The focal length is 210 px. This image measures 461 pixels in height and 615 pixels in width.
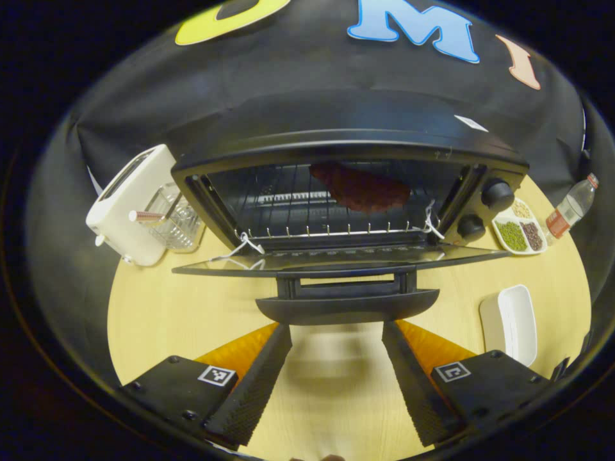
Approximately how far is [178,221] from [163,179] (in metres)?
0.111

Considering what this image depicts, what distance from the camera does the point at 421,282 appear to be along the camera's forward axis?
0.695 feet

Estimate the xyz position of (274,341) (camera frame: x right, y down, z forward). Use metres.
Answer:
(-0.022, 0.074, 0.104)

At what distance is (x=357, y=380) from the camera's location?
6.09 inches

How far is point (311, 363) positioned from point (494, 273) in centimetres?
27.9

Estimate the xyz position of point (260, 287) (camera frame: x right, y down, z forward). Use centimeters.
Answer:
(-6.0, 8.1, 24.4)

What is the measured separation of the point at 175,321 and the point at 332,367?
23.4 centimetres

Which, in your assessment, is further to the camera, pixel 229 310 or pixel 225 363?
pixel 229 310

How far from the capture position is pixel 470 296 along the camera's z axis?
0.606 ft

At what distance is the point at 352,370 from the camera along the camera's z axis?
16.4 cm

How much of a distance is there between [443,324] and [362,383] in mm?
120

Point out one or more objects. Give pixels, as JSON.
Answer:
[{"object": "meat", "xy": [360, 187]}, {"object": "oven door", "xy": [337, 262]}]

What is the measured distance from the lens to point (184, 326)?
22.5cm

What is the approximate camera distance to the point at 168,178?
33.0 centimetres

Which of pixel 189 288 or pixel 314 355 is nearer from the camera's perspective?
pixel 314 355

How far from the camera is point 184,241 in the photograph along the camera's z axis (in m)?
0.316

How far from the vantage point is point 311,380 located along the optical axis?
0.164m

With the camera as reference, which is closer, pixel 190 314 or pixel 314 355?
pixel 314 355
